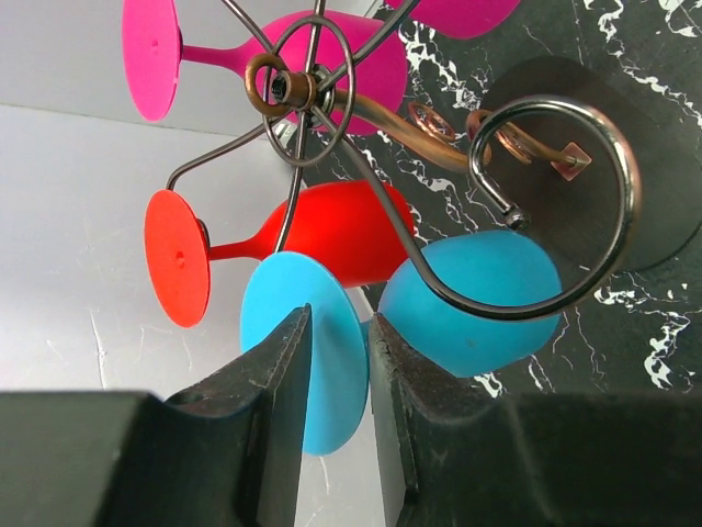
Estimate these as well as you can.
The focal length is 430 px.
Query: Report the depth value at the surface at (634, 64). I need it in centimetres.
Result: Roughly 35.2 centimetres.
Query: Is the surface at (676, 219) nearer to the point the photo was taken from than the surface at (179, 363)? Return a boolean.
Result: true
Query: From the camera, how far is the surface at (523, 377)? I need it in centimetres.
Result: About 44.1 centimetres from the camera.
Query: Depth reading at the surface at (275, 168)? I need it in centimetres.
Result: It's 68.5 centimetres away.
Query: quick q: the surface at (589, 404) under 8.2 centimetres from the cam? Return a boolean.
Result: true
